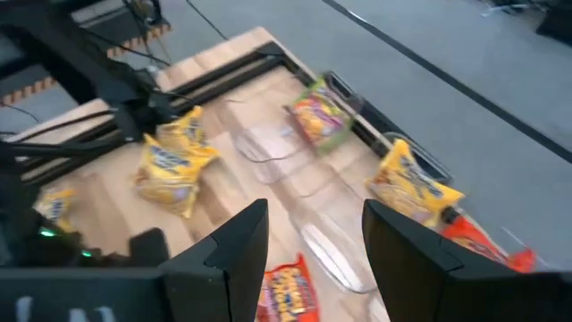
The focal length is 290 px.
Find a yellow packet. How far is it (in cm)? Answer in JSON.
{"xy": [402, 186], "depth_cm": 50.1}
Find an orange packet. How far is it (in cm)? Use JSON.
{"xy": [287, 300], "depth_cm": 43.6}
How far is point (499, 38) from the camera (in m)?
1.973
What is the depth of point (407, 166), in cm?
48.9
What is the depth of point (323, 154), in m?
0.622
